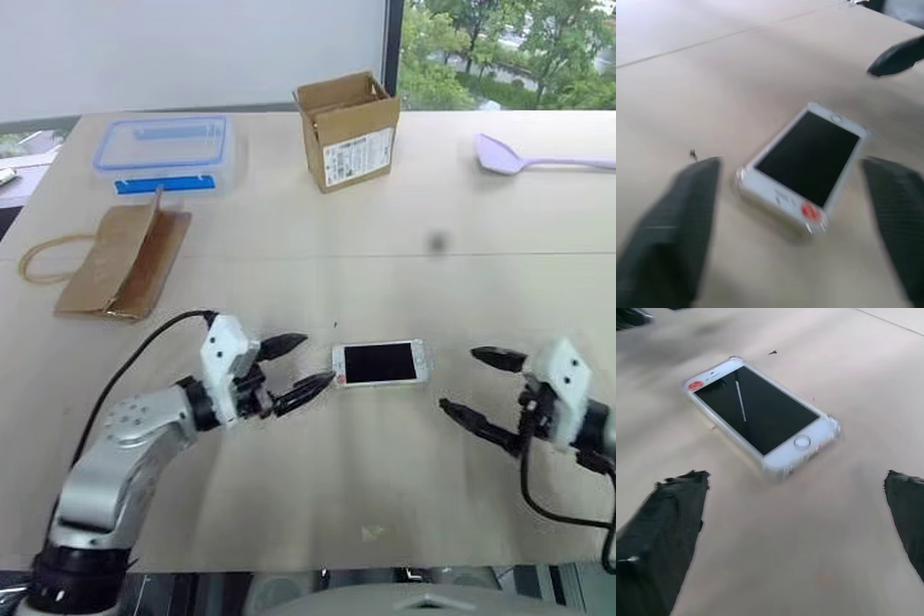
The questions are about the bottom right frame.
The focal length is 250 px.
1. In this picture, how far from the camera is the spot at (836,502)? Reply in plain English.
Seen from the camera, the spot at (836,502) lies at a depth of 0.130 meters.
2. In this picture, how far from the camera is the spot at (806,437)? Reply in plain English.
Seen from the camera, the spot at (806,437) lies at a depth of 0.155 meters.
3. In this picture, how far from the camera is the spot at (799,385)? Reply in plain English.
Seen from the camera, the spot at (799,385) lies at a depth of 0.195 meters.
